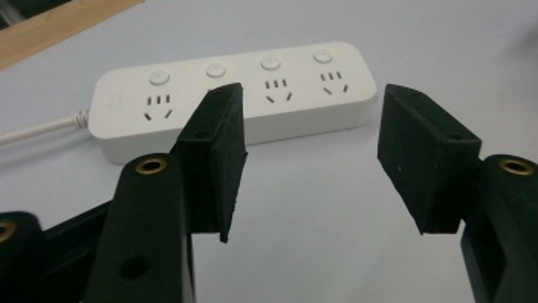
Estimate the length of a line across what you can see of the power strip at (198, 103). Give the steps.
True size ≈ 20.2 cm
Endpoints: (89, 120), (372, 78)
Size in the image = √((372 − 89)² + (120 − 78)²) = 286 px
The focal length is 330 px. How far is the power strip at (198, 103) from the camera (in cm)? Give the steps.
Distance = focal length × true size ÷ size in the image = 330 × 20.2 ÷ 286 = 23.3 cm
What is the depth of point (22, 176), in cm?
23.1
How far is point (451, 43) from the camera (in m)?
0.330
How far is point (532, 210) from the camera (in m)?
0.062
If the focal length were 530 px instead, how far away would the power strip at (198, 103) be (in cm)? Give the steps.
Distance = focal length × true size ÷ size in the image = 530 × 20.2 ÷ 286 = 37.4 cm
